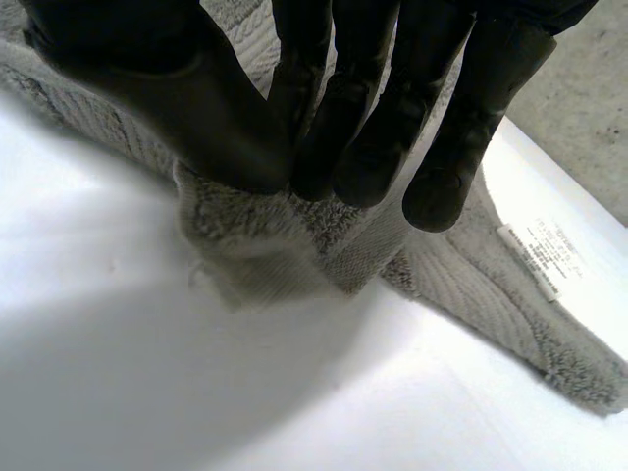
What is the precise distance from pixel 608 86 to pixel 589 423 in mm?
545

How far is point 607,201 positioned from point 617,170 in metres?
0.045

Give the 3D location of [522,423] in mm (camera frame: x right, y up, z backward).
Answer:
(84, -76, -152)

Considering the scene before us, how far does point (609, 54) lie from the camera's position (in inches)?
20.63

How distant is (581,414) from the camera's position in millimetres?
168

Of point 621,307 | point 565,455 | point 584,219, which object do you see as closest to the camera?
point 565,455

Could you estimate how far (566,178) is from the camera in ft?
1.806

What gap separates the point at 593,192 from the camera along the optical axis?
55.7 centimetres

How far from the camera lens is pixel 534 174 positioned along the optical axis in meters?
0.465

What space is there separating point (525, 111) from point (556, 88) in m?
0.050

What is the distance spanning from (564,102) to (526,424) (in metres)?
0.573

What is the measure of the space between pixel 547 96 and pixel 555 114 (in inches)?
1.21

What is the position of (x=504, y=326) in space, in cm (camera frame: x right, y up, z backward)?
(9.0, -4.3, -17.8)

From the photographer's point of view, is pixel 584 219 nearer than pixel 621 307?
No

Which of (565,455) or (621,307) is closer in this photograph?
(565,455)

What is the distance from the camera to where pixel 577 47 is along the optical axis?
1.798 ft

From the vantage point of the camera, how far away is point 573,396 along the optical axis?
173 millimetres

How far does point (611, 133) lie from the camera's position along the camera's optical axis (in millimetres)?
534

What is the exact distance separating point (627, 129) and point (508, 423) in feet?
1.829

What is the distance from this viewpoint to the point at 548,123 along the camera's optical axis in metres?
0.586

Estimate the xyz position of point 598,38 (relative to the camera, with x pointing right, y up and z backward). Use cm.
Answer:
(39.9, 26.8, -53.1)

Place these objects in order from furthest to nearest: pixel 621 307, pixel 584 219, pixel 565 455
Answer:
1. pixel 584 219
2. pixel 621 307
3. pixel 565 455
